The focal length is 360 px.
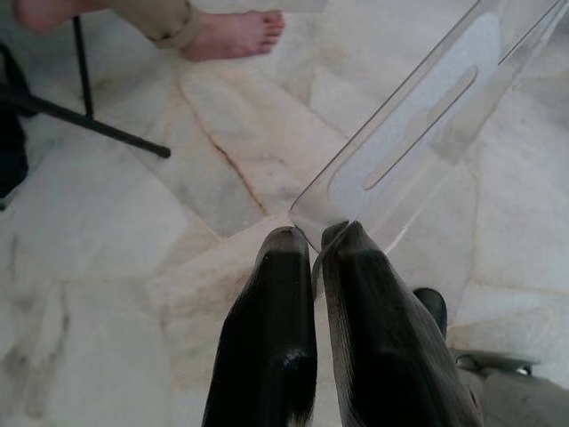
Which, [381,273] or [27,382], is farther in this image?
[27,382]

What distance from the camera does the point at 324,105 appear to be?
2.532 ft

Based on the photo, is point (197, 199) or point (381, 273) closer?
point (381, 273)

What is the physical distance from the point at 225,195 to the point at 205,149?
0.12 meters

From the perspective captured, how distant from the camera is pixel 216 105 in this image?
832mm

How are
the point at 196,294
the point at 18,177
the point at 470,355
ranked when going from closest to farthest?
the point at 470,355 → the point at 196,294 → the point at 18,177

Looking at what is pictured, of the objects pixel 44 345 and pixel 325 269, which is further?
pixel 44 345

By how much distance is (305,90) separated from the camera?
2.592 ft

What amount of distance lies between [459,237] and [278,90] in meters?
0.48

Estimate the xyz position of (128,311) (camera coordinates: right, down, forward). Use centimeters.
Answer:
(-34.5, 21.3, 78.3)

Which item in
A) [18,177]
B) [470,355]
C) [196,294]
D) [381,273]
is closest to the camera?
[381,273]

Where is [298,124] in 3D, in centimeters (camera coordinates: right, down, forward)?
(2.2, -18.8, 77.4)

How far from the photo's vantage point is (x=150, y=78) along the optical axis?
0.88m

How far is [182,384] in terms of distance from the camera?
71.7 cm

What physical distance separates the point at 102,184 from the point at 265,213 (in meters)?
0.42

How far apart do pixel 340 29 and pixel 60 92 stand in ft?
2.35

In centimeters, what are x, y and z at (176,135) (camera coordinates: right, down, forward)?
(-25.8, -18.0, 83.9)

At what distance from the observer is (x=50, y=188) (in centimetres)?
88.5

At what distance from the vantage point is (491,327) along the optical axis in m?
0.62

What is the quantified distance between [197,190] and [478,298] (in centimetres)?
58.8

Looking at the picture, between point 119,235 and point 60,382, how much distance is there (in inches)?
13.47

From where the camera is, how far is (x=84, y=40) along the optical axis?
92.3cm

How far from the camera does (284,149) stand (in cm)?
76.7
